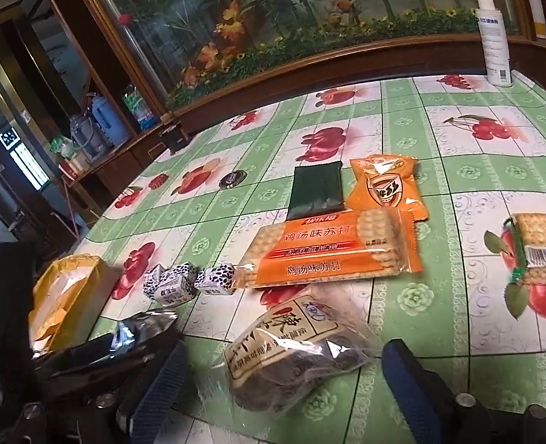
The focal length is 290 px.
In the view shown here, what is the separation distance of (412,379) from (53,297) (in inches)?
19.76

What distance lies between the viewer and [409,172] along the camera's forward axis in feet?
0.710

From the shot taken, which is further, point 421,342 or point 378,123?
point 378,123

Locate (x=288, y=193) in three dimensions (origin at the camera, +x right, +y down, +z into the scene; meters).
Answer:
(0.015, -0.029, 0.289)

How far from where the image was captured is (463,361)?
0.360 feet

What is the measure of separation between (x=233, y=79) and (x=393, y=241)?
1.272m

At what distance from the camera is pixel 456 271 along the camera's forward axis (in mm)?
151

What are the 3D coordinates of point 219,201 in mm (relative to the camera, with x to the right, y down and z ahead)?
(-63, -25, 340)

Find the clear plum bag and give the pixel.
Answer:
(298, 358)

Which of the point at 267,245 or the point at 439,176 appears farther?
the point at 439,176

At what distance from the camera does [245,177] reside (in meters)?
0.360

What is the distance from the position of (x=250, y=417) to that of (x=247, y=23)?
132.8 centimetres

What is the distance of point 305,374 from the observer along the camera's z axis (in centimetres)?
12.0

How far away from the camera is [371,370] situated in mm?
131

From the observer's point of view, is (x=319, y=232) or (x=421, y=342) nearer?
(x=421, y=342)

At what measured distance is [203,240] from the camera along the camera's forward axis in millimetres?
292

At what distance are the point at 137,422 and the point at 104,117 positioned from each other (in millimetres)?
1817

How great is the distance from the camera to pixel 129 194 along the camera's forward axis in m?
0.546
